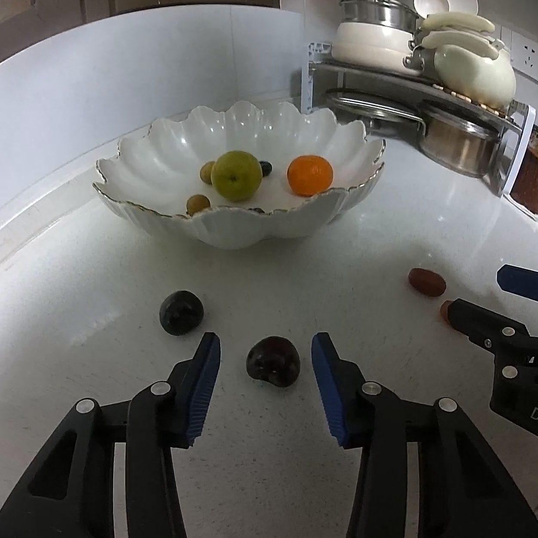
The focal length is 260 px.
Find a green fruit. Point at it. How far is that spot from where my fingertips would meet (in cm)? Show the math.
Where the fingertips would meet: pixel (264, 339), depth: about 13.1 cm
Green fruit: pixel (236, 177), depth: about 22.4 cm
Forward = object depth - fingertip depth = 22.4 - 13.1 = 9.3 cm
Right of the fingertips: about -2.6 cm
Down from the fingertips: about -11.8 cm
Total distance = sqrt(forward^2 + right^2 + down^2) = sqrt(9.3^2 + (-2.6)^2 + (-11.8)^2) = 15.2 cm
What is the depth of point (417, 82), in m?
0.28
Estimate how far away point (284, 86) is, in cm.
44.1
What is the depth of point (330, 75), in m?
0.46
